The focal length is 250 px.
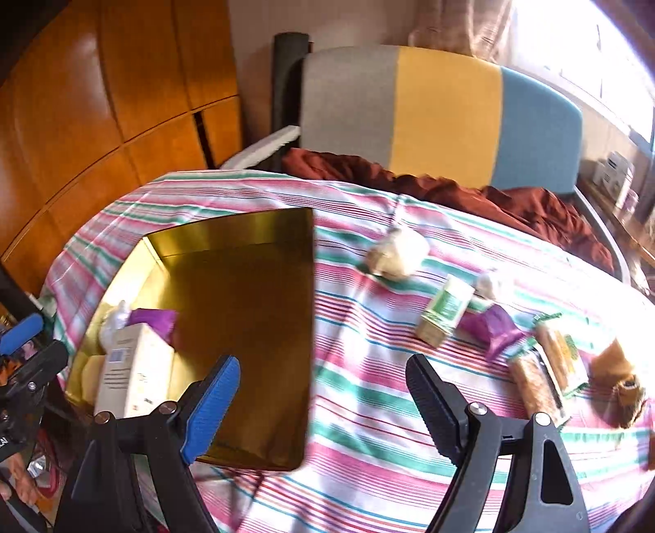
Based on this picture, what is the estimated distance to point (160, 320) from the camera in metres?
0.239

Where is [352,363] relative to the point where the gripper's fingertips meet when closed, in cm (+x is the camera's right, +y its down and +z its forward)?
(2.7, 3.3, 9.0)

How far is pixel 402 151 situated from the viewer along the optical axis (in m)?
0.777

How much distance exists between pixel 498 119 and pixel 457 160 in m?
0.231

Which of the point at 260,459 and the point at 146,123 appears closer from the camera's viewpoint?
the point at 260,459

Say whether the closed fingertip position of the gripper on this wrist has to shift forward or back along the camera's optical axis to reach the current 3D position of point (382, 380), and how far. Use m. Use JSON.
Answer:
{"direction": "forward", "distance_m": 0.077}

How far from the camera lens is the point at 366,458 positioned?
0.530ft

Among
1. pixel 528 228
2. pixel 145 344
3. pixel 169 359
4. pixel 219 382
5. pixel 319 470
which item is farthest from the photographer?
pixel 528 228

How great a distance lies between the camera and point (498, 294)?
221mm

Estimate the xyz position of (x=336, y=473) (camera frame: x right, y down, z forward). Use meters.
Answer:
(0.011, 0.145, 0.157)

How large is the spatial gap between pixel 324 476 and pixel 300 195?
0.410 m

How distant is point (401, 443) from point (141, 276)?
394 mm

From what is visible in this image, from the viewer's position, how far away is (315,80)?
733mm

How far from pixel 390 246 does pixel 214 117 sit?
47.54 inches

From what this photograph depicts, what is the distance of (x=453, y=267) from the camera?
0.288 m

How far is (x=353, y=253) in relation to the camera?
307 mm

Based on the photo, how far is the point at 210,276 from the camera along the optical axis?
0.309m

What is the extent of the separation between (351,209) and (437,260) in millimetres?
158

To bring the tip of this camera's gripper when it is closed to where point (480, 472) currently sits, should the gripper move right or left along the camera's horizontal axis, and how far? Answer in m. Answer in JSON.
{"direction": "right", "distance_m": 0.040}

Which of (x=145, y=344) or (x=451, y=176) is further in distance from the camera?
(x=451, y=176)

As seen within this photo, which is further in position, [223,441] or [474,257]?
[474,257]

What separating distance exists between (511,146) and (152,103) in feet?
4.457

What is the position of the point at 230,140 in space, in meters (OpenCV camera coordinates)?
(-0.487, -0.777, 1.116)

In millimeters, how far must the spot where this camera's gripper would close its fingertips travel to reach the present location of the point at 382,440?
106

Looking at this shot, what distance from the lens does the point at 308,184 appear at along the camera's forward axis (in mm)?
435

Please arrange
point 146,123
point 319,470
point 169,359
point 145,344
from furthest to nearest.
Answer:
1. point 146,123
2. point 169,359
3. point 145,344
4. point 319,470

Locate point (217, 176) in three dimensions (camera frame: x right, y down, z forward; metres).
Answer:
(-0.259, -0.272, 0.544)
